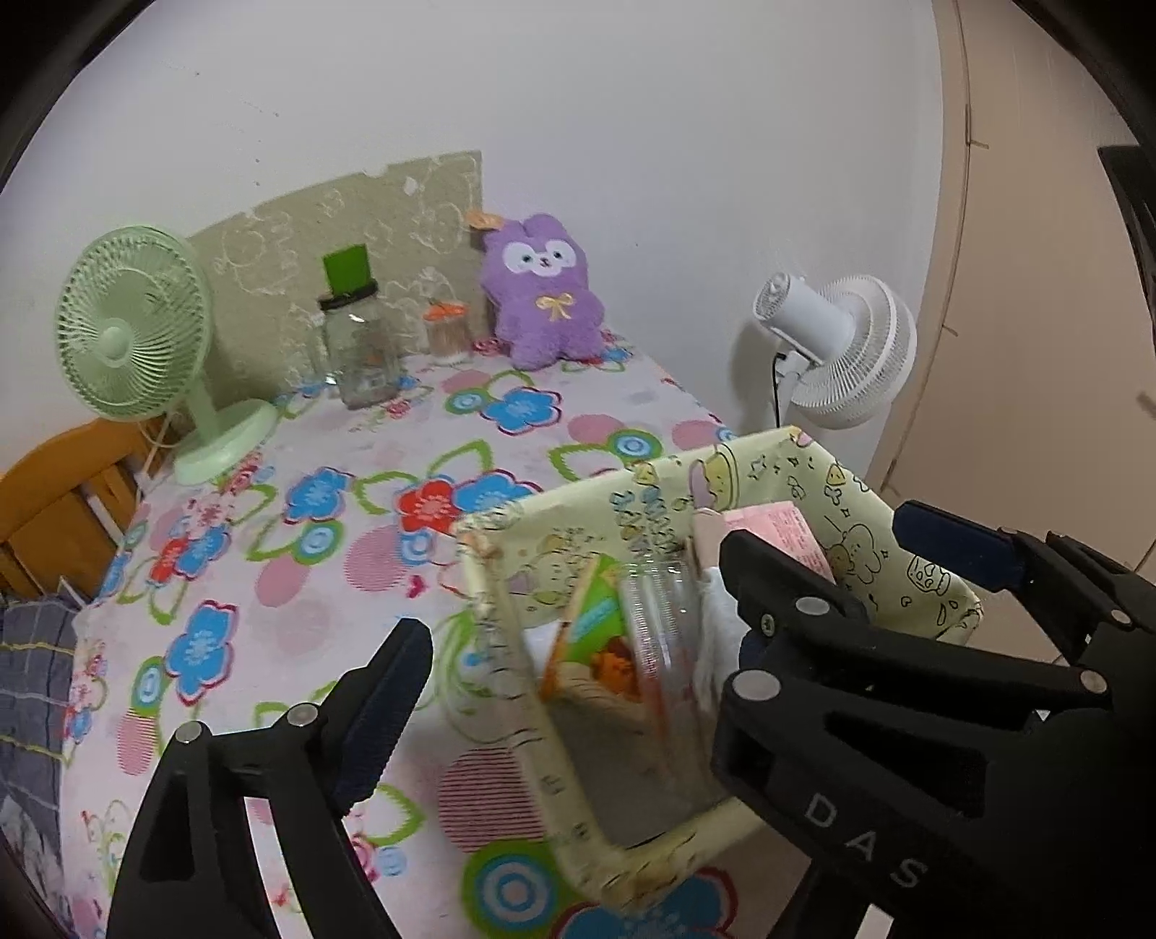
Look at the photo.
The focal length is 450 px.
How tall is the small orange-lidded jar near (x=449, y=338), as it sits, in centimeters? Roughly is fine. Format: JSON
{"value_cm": 8}

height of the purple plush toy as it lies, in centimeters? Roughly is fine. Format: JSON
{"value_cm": 15}

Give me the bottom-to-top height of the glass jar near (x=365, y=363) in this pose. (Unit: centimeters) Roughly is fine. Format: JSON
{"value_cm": 12}

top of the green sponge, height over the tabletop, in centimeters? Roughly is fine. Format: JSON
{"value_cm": 18}

